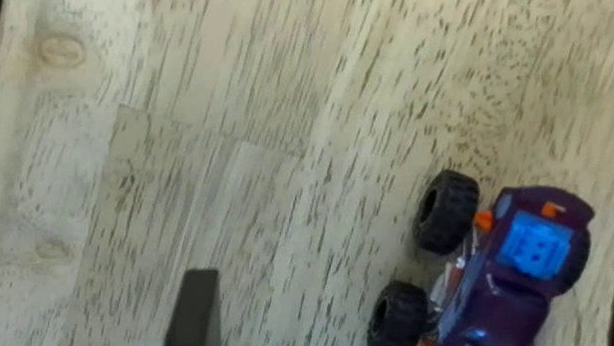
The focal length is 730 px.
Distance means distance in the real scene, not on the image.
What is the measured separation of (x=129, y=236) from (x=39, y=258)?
32 mm

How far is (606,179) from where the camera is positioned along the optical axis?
0.833 ft

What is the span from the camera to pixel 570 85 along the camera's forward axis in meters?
0.25

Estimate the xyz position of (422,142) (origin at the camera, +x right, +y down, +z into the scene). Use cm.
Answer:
(3.8, -1.0, 24.6)

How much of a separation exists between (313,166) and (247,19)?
0.05 meters

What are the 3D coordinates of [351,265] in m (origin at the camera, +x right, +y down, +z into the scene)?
(0.015, 0.032, 0.253)

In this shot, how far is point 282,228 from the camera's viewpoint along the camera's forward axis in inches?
9.80

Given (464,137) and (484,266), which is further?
(464,137)

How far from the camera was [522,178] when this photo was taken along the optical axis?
0.827 feet

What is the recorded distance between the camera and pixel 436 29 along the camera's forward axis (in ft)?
0.79

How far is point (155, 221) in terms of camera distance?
24.6 centimetres

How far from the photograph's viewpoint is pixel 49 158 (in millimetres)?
239

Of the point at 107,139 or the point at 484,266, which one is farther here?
the point at 107,139

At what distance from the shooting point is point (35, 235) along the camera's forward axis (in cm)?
24.4

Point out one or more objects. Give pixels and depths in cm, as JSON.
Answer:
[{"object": "truck", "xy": [495, 296], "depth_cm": 20.9}]

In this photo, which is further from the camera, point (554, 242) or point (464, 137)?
point (464, 137)

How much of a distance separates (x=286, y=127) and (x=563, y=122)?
0.09 m

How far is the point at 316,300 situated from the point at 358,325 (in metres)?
0.02
